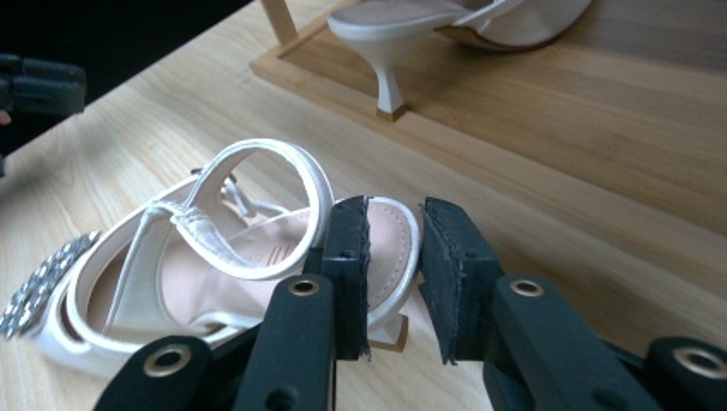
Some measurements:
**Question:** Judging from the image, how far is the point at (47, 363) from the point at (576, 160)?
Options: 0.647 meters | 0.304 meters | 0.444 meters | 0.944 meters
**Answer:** 0.304 meters

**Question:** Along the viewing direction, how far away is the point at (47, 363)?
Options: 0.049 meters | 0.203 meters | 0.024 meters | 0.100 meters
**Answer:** 0.203 meters

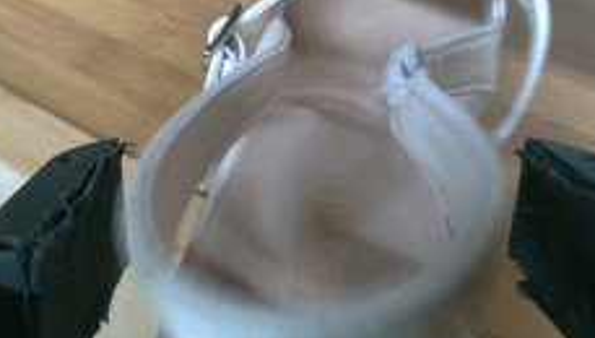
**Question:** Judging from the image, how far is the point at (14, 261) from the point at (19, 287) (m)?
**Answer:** 0.003 meters

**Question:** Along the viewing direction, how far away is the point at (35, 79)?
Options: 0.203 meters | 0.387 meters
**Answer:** 0.203 meters

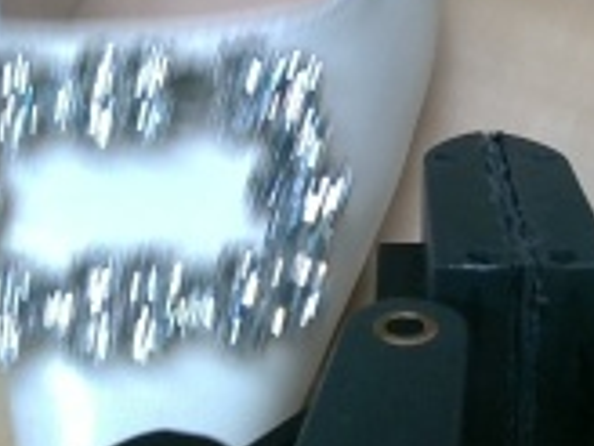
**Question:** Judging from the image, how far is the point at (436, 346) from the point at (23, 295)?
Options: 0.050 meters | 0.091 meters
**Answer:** 0.091 meters

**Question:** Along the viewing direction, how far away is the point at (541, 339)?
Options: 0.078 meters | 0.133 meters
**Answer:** 0.078 meters

